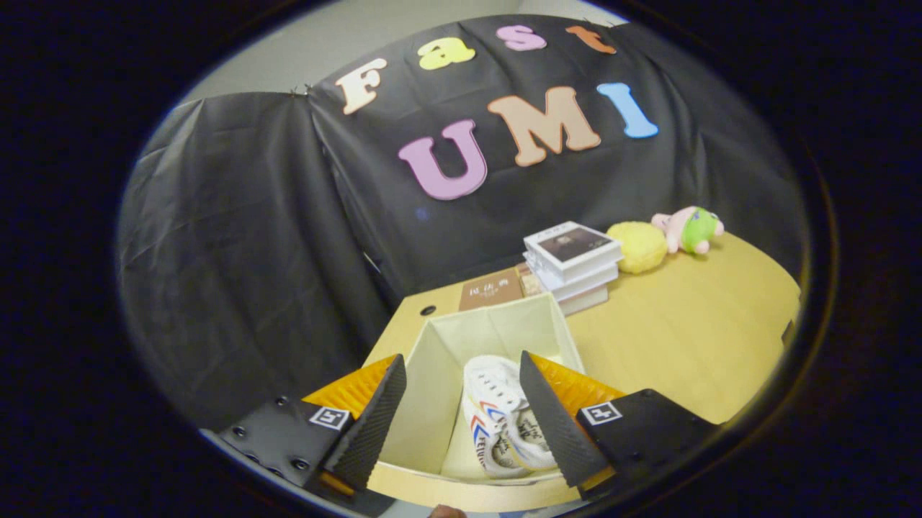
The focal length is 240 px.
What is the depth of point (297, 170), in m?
0.729
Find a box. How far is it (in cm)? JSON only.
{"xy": [516, 326], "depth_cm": 32.1}
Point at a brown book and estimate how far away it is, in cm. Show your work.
Position in the image: (494, 290)
Opposite edges: (461, 298), (518, 282)
Size in pixels = sqrt((518 - 461)^2 + (298 - 282)^2) = 59 px
Real size: about 16.3 cm
Distance = focal length * real size / size in pixels = 240 * 16.3 / 59 = 66.3 cm
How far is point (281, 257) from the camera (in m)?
0.679
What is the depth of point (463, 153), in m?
0.775
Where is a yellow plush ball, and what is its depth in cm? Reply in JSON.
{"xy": [642, 238], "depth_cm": 44.5}
